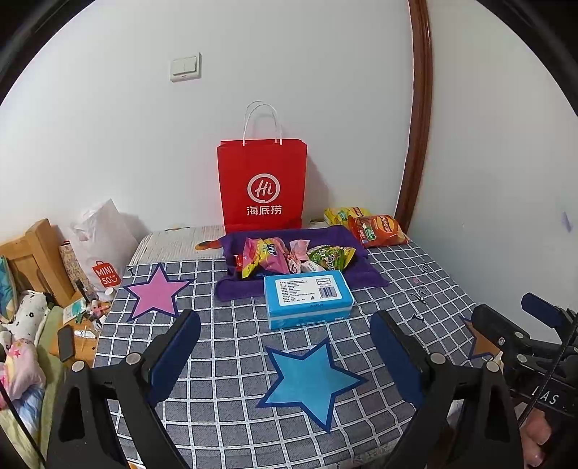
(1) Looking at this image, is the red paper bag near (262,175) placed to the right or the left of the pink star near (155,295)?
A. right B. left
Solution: A.
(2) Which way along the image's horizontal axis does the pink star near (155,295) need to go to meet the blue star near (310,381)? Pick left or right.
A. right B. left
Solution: A.
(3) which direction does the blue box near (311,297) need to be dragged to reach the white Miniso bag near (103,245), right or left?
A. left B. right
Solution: A.
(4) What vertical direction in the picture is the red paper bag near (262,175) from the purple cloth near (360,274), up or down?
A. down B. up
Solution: B.
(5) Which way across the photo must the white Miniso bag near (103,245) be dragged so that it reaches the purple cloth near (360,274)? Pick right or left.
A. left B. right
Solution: B.
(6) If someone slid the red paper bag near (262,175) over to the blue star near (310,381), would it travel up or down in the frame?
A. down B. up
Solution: A.
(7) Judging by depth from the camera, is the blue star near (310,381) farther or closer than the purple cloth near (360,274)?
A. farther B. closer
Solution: B.
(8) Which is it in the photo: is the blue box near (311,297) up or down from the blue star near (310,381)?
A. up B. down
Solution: A.
